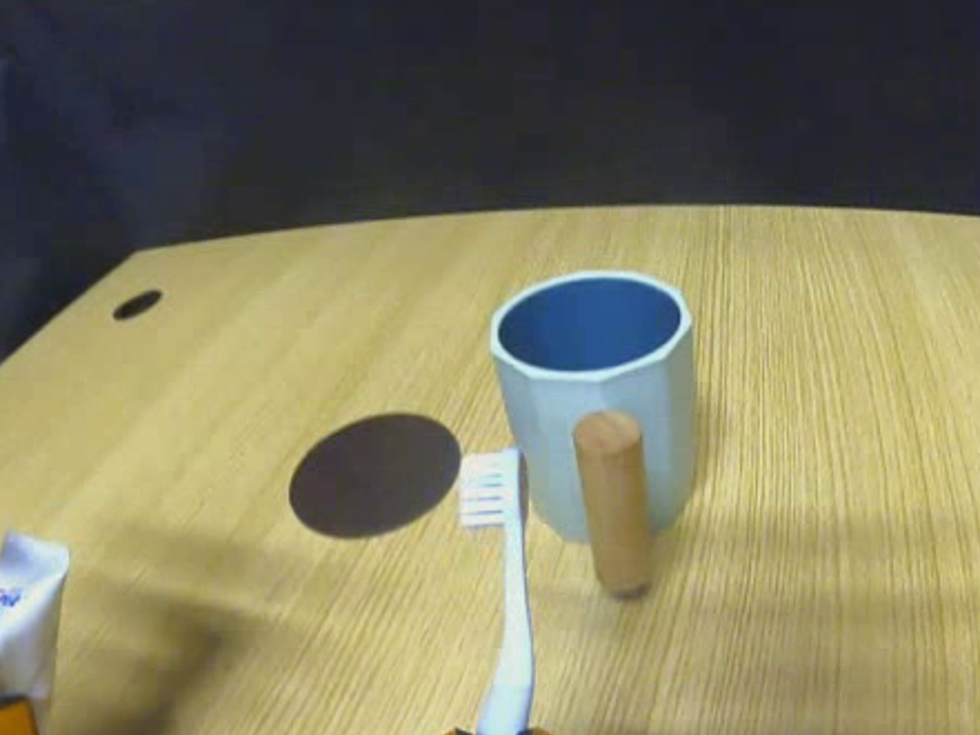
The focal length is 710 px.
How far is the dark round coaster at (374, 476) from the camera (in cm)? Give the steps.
Actual span ~ 9.6 cm
Opposite edges: (293, 503), (459, 447)
Span in the image = sqrt((459 - 293)**2 + (503 - 447)**2) = 175 px
Depth = focal length * actual span / span in the image = 710 * 9.6 / 175 = 38.9 cm
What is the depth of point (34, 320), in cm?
77.1
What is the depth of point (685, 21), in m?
0.397
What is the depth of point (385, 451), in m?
0.393
